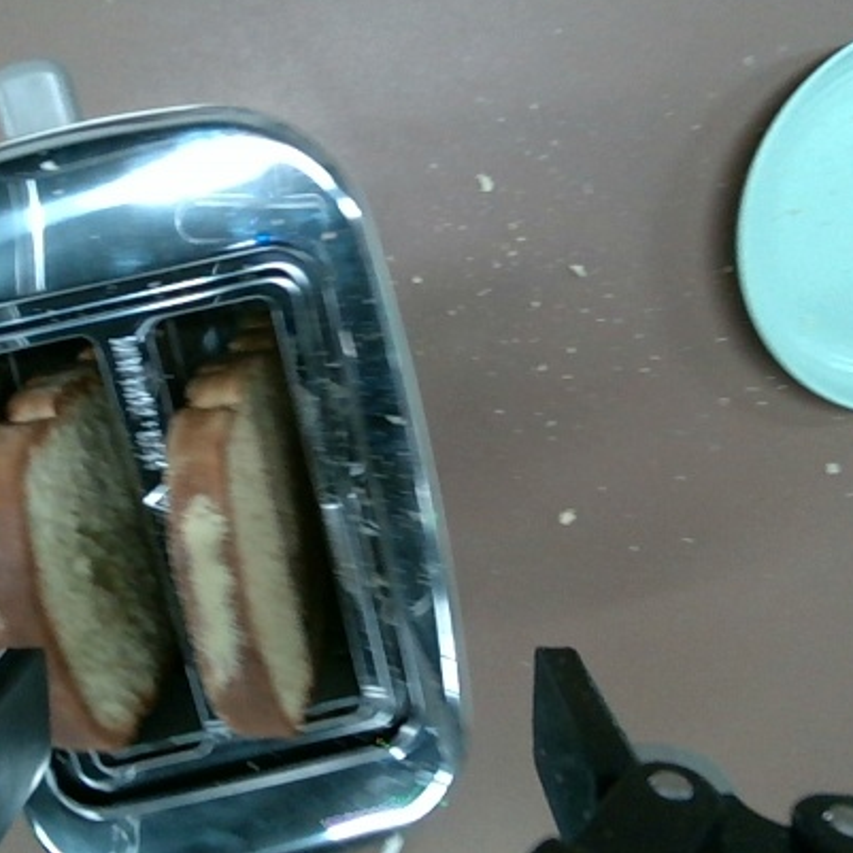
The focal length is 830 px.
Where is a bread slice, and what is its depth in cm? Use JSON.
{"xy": [62, 577], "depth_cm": 22.3}
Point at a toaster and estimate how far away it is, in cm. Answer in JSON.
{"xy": [128, 239], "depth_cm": 22.4}
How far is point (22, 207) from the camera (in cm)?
22.1
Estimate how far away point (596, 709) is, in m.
0.12
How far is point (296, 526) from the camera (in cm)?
25.2
